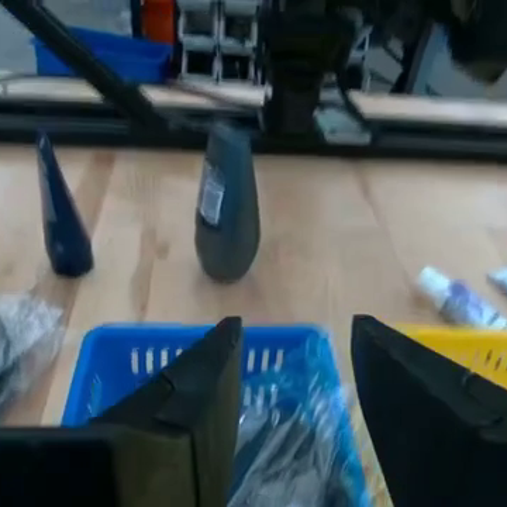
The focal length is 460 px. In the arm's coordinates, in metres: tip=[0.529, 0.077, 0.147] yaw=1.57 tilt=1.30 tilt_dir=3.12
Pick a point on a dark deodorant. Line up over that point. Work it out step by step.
Dark deodorant: pixel (224, 200)
Going straight down, the gripper lands at: (270, 476)
Error right in the image ≈ -0.022 m
Error up in the image ≈ 0.163 m
Image right, in the arm's axes = (cos(yaw), sin(yaw)) = (cos(1.57), sin(1.57)) = (0.001, 1.000)
Image up, in the arm's axes = (-sin(yaw), cos(yaw)) = (-1.000, 0.001)
Move = error right × image right + error up × image up = -0.022 × (0.001, 1.000) + 0.163 × (-1.000, 0.001) = (-0.163, -0.022) m
Target = tip + move = (0.529, 0.077) + (-0.163, -0.022) = (0.366, 0.055) m
Length of the move = √((-0.163)² + (-0.022)²) = 0.164 m
Lined up before moving (within 0.02 m)? 0.164 ≥ 0.02, so no
